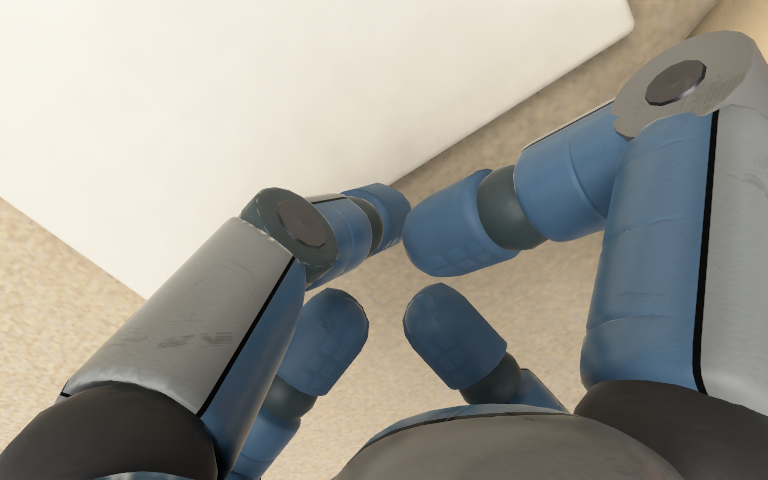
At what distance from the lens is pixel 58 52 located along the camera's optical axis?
0.547 feet

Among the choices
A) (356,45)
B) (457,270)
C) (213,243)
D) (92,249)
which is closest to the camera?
(213,243)

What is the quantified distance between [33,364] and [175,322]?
295 mm

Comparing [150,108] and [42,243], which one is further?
[42,243]

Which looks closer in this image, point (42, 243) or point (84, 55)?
point (84, 55)

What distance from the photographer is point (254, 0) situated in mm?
158

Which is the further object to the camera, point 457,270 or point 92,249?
point 92,249

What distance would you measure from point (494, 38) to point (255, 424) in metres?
0.149

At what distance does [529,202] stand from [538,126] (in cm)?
12.3

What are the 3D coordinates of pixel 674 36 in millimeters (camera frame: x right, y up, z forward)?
(111, 78, 178)

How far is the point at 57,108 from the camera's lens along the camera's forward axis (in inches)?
7.03

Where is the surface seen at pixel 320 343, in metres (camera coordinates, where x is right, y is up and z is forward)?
(-0.017, -0.028, 0.126)

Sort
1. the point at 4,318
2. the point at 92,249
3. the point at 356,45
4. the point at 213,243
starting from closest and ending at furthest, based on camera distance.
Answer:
1. the point at 213,243
2. the point at 356,45
3. the point at 92,249
4. the point at 4,318

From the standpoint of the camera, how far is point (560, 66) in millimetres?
173

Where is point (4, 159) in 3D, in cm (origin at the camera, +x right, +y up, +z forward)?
(-15.5, 3.3, 19.1)

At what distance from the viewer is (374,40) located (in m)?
0.166

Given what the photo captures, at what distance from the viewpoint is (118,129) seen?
0.184m

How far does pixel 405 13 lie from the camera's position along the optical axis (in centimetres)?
16.1

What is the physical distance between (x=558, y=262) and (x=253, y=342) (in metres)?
0.208

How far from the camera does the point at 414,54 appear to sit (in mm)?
170

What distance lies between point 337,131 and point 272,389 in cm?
10.3

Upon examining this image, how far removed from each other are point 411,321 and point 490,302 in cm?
13.9

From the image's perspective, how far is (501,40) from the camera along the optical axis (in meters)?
0.167
